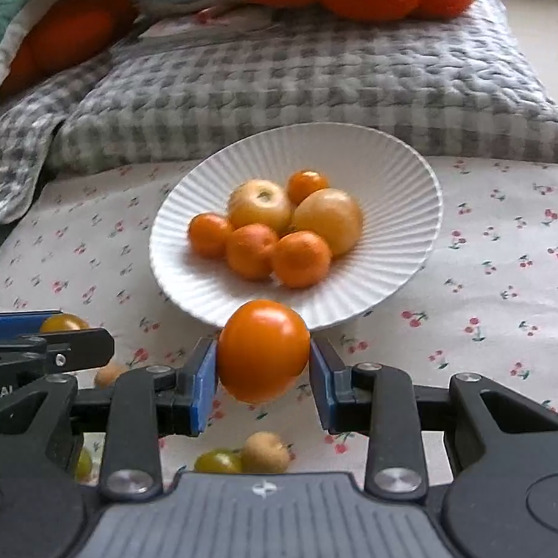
> Going by the picture alone, is the green tomato at (x=219, y=461) up or down from the orange tomato at (x=264, y=349)? Select one.
(a) up (b) down
(b)
> to bring the green tomato at (x=219, y=461) to the orange tomato at (x=264, y=349), closer to camera or farther from camera?
(a) farther (b) closer
(b)
> So the gripper opens to 10 mm. Is the orange tomato at (x=264, y=349) too wide for it?
(a) No (b) Yes
(b)
> Considering only the image's vertical axis, to reach the brown longan at (x=265, y=452), which way does the orange tomato at (x=264, y=349) need to move?
(a) down (b) up
(a)
> camera-relative depth of the brown longan at (x=265, y=452) versus the orange tomato at (x=264, y=349): closer or farther?
(a) closer (b) farther
(b)
